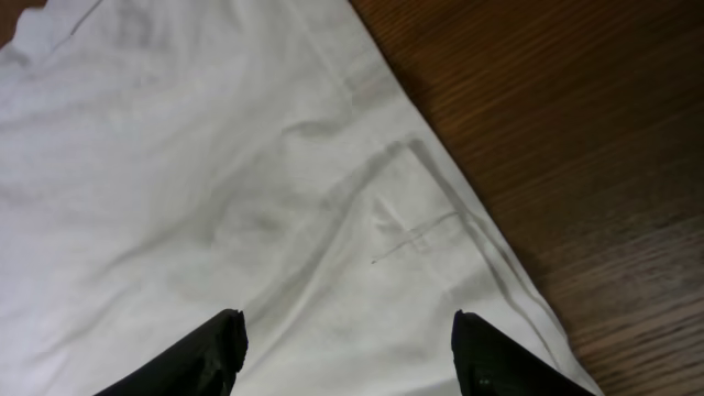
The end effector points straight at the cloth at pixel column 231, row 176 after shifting 6.4 cm left and 0.1 cm up.
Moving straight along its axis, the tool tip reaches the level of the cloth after 10.7 cm.
